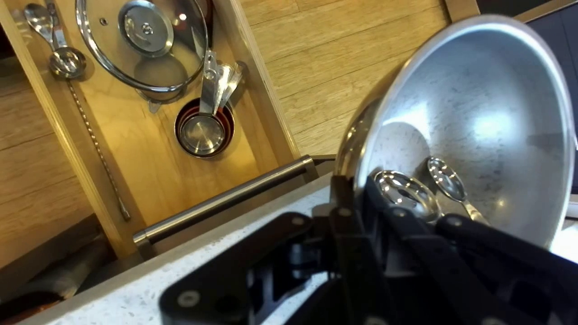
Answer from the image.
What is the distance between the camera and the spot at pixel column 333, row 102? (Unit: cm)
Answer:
125.7 centimeters
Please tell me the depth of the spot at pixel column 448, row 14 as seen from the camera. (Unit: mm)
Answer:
1451 millimeters
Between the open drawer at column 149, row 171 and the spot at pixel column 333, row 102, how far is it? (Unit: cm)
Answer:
88.8 centimeters
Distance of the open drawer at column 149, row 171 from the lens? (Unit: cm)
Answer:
48.7 centimeters
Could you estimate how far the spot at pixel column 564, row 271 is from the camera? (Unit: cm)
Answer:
9.4 centimeters
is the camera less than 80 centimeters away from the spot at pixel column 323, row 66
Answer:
No
